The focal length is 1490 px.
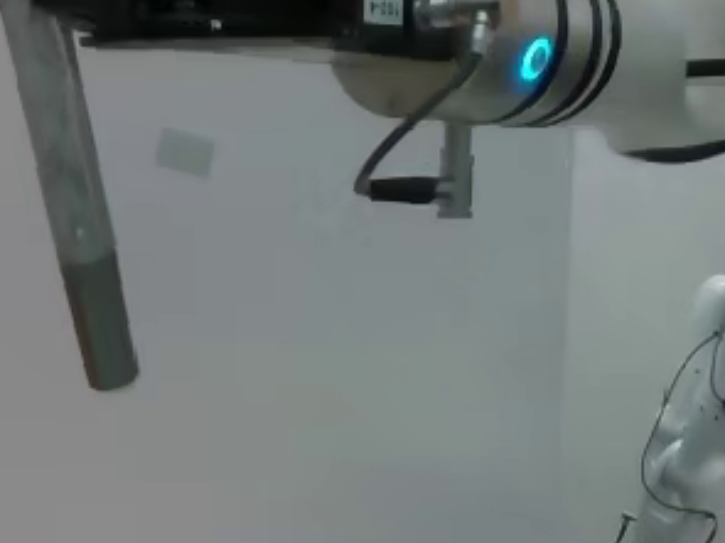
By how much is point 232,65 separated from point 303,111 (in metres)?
0.045

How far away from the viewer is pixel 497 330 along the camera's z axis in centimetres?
78.3

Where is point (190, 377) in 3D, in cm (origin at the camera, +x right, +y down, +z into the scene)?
(-9.3, 5.7, 80.4)

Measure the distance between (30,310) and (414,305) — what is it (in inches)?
8.27

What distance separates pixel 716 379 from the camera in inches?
75.29

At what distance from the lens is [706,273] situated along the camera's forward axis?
2.496 metres

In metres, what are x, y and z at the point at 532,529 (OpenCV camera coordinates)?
(0.089, 0.136, 0.789)

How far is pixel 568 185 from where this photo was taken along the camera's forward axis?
0.774 meters

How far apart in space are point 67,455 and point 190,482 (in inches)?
2.78

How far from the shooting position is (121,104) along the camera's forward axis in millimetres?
796

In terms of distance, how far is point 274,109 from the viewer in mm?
787

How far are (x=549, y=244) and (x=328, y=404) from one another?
143mm

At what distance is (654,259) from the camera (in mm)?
2505

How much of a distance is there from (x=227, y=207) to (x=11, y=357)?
0.148 metres

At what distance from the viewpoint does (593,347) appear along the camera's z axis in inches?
99.70

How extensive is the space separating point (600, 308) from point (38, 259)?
181.2cm

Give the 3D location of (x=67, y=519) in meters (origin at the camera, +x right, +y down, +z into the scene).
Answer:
(-0.164, 0.138, 0.817)

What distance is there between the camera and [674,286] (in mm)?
2504
